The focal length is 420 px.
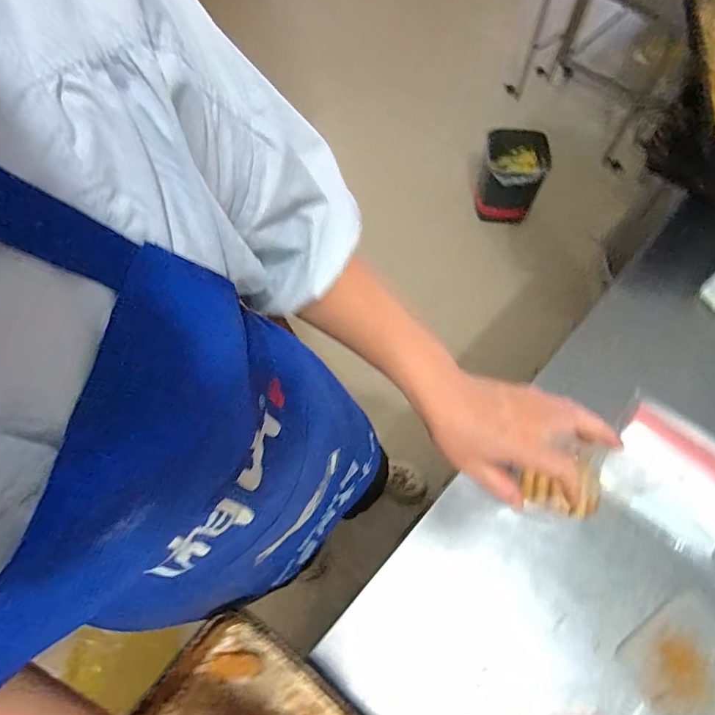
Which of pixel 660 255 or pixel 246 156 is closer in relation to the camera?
pixel 246 156

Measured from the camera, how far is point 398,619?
52.4 cm

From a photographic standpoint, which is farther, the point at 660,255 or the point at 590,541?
the point at 660,255

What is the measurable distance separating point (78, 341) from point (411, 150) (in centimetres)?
186.5

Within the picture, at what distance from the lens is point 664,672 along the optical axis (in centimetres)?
45.9

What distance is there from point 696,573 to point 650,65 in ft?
7.53

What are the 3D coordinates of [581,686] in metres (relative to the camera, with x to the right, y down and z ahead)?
(0.261, 0.379, 0.459)

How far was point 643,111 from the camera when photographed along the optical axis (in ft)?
5.46

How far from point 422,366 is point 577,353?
17.94 inches

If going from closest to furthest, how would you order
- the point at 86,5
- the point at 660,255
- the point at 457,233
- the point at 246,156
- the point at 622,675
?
1. the point at 86,5
2. the point at 246,156
3. the point at 622,675
4. the point at 660,255
5. the point at 457,233

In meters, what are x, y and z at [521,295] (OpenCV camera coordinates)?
(0.763, -0.280, 1.876)

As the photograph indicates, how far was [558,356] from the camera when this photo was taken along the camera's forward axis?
69.1 cm

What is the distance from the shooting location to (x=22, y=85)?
153mm

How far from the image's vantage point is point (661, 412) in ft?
1.86

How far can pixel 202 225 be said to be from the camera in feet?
0.74

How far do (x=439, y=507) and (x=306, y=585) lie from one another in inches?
31.88

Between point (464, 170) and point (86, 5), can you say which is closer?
point (86, 5)

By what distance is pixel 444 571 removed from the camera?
1.792 feet

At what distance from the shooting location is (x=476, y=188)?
171.2cm

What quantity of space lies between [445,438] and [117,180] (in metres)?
0.27

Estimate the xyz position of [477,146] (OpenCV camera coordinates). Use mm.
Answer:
(472, -813, 1608)

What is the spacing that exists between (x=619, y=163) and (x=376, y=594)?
2.04 metres

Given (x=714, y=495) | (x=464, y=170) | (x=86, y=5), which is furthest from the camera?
(x=464, y=170)
